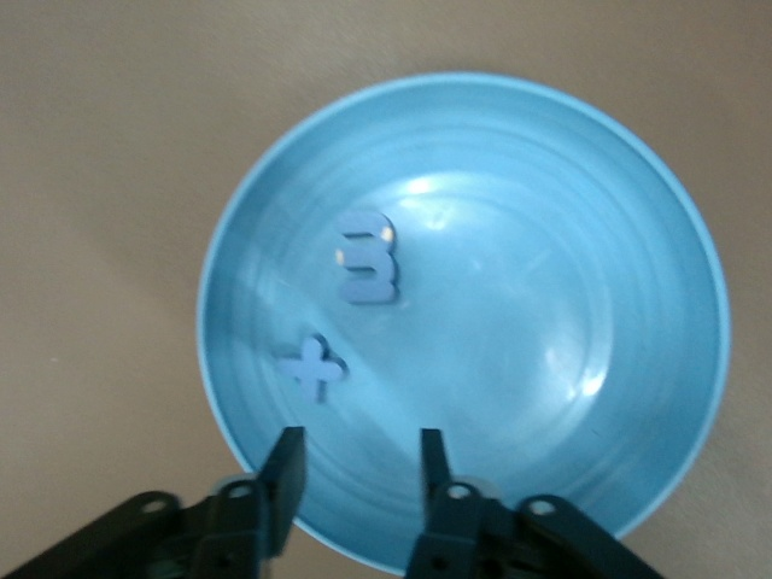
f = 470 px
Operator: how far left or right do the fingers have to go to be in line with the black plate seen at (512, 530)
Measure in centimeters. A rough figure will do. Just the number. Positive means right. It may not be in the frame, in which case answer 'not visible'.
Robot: not visible
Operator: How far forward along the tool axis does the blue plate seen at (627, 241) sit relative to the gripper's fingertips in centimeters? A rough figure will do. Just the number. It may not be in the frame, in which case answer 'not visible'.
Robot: 2
